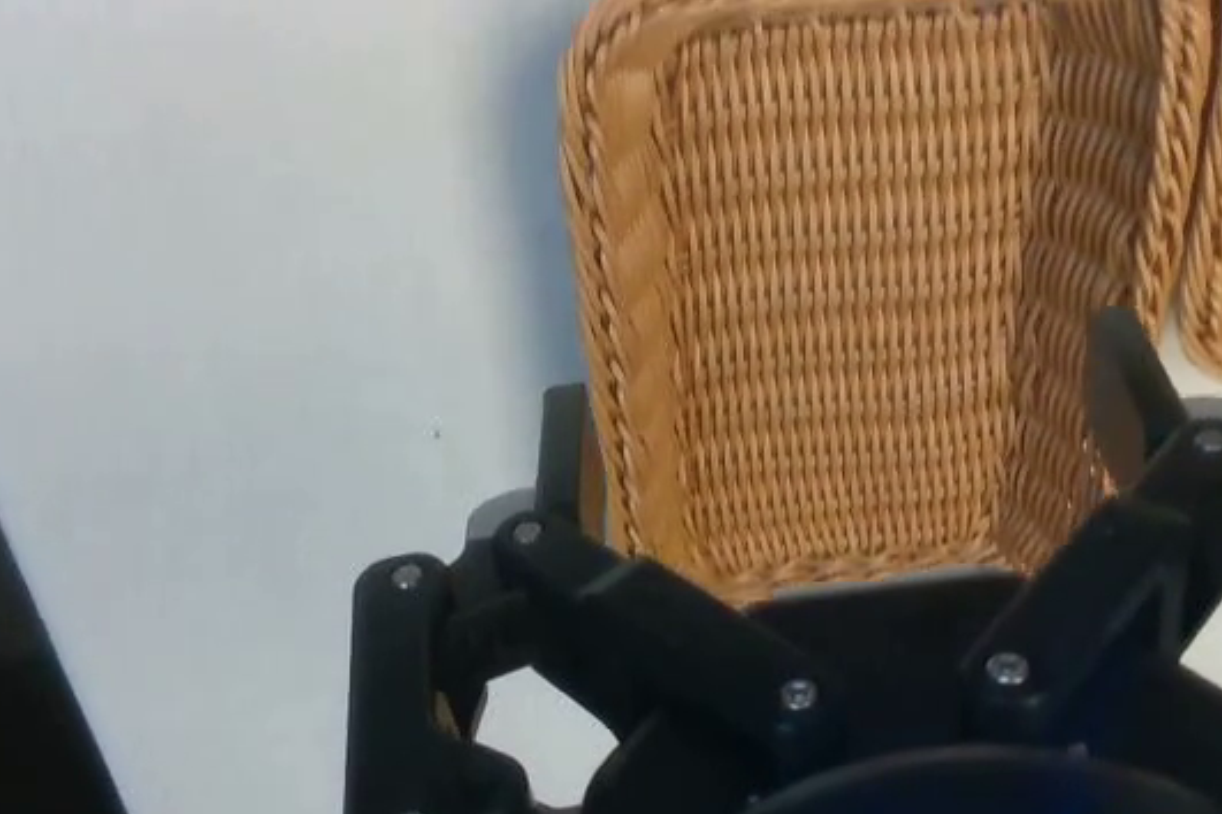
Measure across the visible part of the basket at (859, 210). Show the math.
Actual span: about 19.7 cm
Edges: (581, 297), (1165, 297)
Span in the image = 1165 - 581 = 584 px
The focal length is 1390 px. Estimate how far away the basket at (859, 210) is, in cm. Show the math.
Depth = focal length * actual span / span in the image = 1390 * 19.7 / 584 = 46.9 cm
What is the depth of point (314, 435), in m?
0.561
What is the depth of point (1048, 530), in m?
0.577
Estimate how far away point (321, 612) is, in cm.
62.0
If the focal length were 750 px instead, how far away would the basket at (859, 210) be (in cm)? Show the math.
Depth = focal length * actual span / span in the image = 750 * 19.7 / 584 = 25.3 cm
